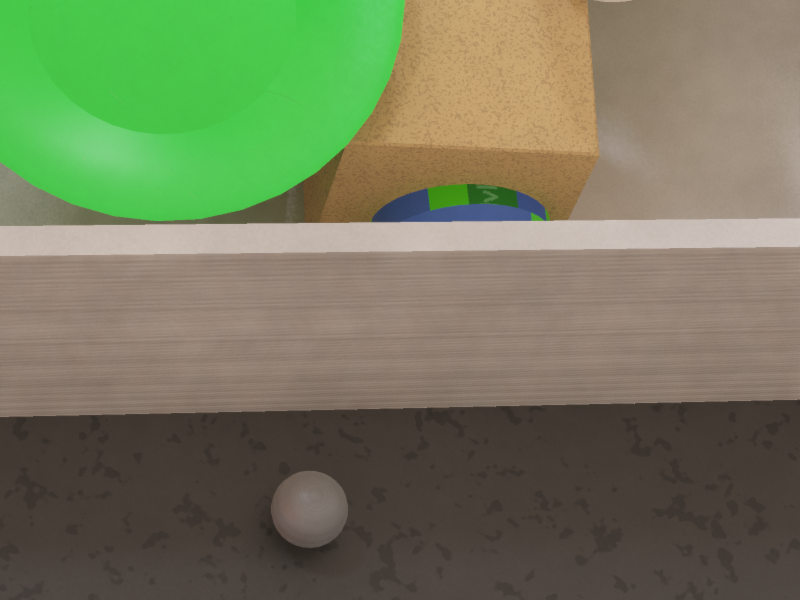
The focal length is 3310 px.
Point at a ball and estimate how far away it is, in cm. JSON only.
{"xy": [309, 509], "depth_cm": 106.9}
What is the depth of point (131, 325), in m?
1.035
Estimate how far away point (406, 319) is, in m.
1.052
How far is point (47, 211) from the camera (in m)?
1.122
